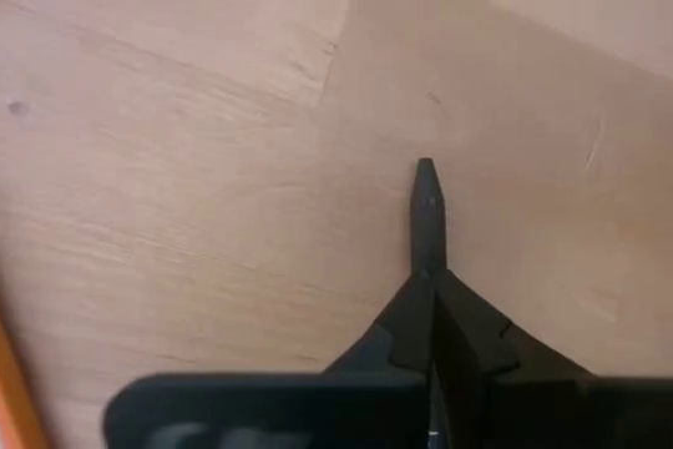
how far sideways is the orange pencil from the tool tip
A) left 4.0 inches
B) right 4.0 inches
A
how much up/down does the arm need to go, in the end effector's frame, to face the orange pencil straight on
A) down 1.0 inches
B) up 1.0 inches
A
